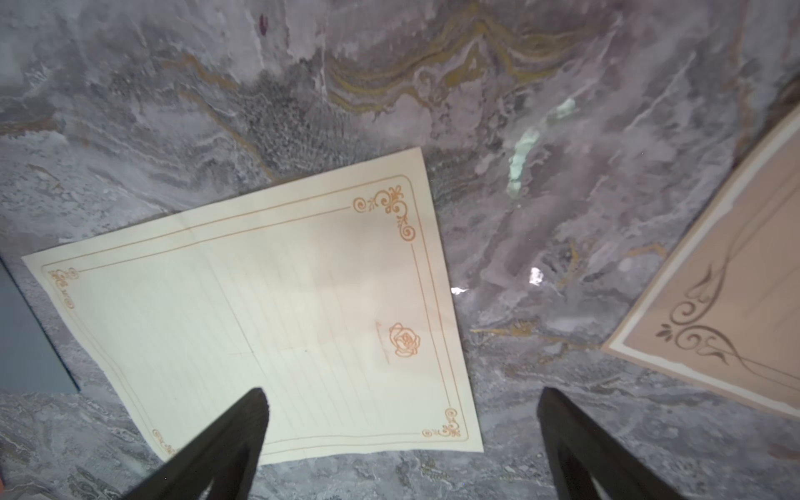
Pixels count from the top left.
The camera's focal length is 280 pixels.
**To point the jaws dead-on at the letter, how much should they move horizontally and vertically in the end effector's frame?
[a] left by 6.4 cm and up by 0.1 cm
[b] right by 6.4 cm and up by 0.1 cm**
a

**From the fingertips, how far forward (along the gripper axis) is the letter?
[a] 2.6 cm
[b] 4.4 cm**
b

